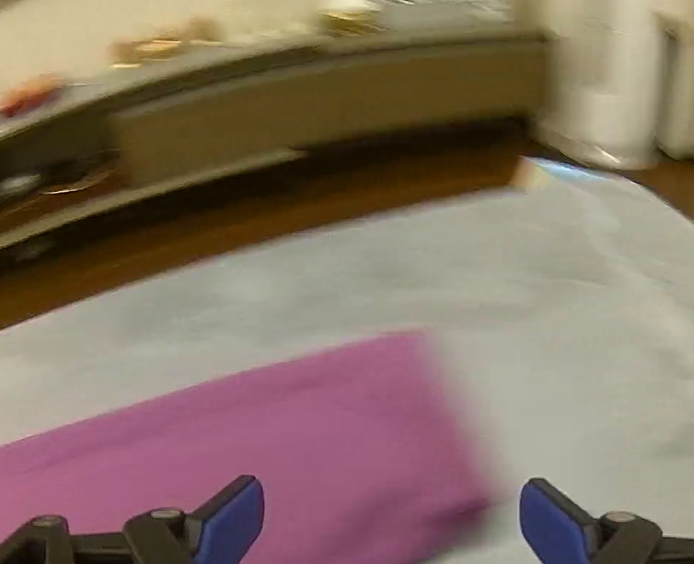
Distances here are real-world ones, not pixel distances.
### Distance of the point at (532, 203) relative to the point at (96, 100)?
About 120.4 centimetres.

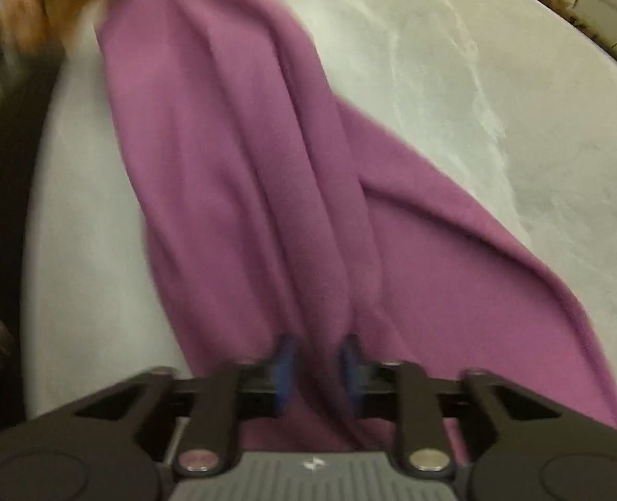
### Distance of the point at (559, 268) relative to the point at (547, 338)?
About 7.4 centimetres.

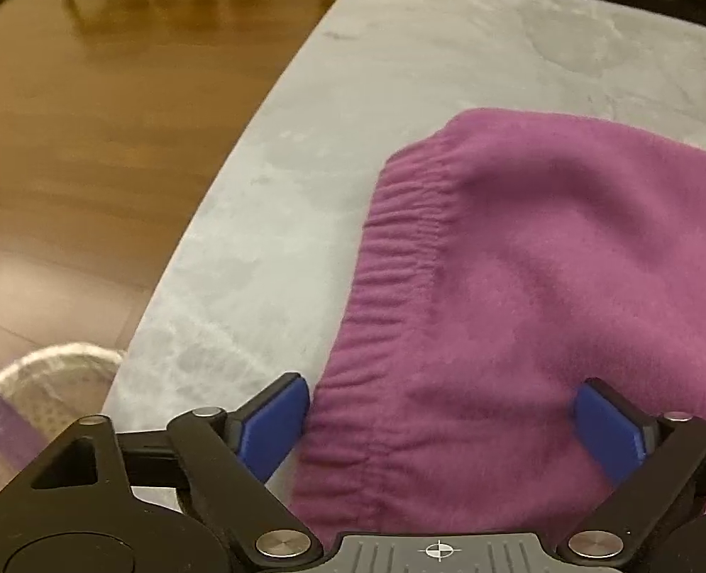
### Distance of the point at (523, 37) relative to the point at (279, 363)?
About 24.2 centimetres.

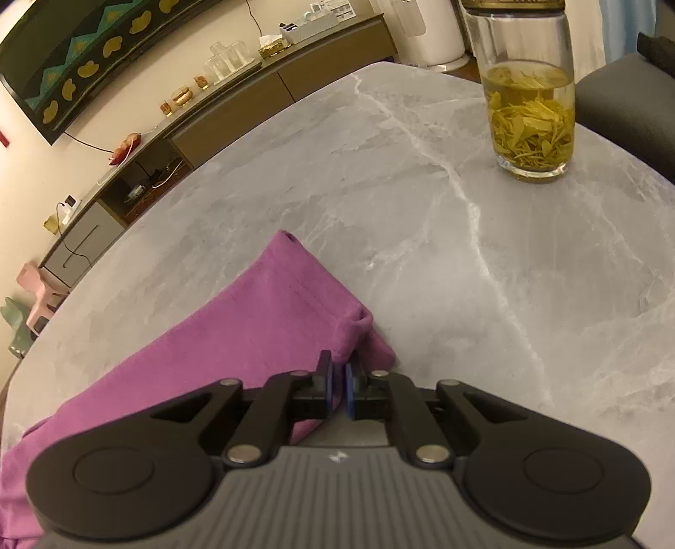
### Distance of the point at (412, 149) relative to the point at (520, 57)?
About 14.3 centimetres.

